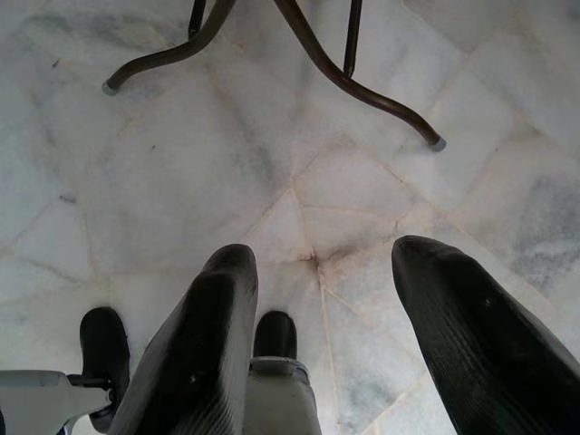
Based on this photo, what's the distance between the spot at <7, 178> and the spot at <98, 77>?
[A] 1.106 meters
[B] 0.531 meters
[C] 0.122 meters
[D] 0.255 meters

D

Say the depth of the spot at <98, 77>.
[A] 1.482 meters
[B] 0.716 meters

B

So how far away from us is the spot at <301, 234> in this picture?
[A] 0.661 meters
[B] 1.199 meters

A

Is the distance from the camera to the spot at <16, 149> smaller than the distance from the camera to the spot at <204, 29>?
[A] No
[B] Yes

A

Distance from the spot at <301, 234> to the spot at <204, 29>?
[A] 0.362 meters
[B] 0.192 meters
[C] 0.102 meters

A

